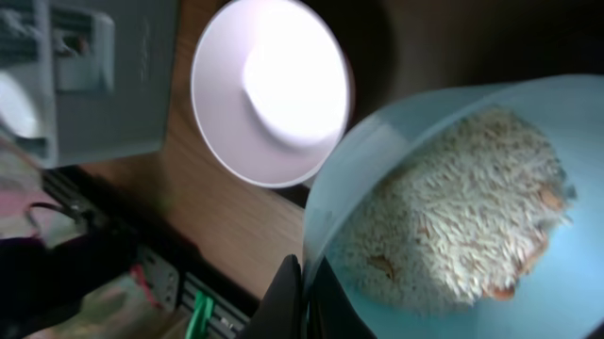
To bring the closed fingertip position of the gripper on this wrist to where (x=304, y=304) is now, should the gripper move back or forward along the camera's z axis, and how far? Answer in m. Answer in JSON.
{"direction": "back", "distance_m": 0.026}

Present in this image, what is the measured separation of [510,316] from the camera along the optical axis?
13.6 cm

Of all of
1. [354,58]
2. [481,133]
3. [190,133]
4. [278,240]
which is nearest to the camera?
[481,133]

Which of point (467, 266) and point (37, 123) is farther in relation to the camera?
point (37, 123)

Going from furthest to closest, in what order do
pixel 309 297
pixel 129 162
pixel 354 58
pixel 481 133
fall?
pixel 129 162 → pixel 354 58 → pixel 481 133 → pixel 309 297

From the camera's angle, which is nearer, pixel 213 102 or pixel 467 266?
pixel 467 266

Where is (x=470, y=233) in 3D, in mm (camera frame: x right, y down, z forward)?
(74, 28, 131)

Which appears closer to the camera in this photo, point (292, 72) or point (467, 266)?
point (467, 266)

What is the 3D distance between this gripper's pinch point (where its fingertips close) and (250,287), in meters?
0.250

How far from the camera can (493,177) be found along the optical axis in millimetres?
126

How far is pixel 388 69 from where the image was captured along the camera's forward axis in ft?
0.659

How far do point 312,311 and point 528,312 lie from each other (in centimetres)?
12.5

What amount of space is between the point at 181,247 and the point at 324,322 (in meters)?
0.342

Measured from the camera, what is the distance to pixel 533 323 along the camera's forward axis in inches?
5.21

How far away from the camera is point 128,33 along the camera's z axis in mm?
250

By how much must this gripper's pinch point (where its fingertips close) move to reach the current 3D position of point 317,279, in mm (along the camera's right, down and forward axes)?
(5, -7, -19)

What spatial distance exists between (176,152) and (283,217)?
5.47 inches

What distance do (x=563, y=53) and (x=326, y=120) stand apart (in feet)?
0.448

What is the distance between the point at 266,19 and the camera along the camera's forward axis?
206 millimetres

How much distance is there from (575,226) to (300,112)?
17.0cm

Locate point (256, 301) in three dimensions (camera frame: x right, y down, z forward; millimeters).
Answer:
(-46, 142, 323)

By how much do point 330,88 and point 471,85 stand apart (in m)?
0.087

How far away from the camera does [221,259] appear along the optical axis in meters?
0.333

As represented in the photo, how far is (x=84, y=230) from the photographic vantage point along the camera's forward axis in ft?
1.328

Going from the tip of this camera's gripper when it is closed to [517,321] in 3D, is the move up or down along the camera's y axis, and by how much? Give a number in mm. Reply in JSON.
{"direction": "down", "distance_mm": 34}

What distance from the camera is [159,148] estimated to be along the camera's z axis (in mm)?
335

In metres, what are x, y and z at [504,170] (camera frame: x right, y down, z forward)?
(0.084, 0.001, 0.125)
